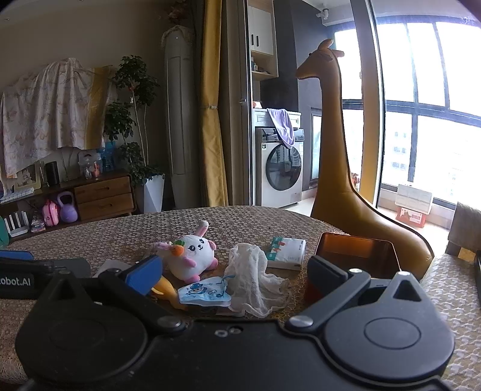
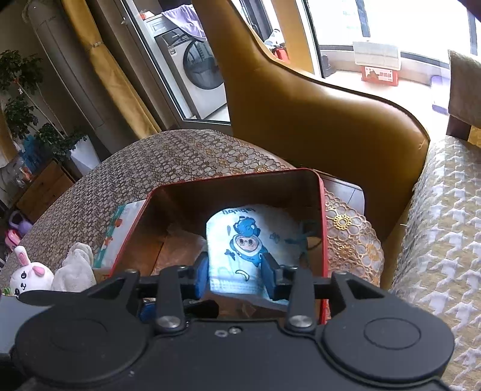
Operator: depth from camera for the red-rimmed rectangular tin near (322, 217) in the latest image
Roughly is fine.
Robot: approx. 0.14 m
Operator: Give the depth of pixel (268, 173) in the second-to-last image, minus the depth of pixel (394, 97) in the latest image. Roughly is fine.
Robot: 0.85 m
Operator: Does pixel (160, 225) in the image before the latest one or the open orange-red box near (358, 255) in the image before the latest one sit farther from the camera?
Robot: pixel (160, 225) in the image before the latest one
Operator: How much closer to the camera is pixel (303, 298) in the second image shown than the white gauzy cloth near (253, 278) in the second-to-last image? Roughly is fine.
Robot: 0.30 m
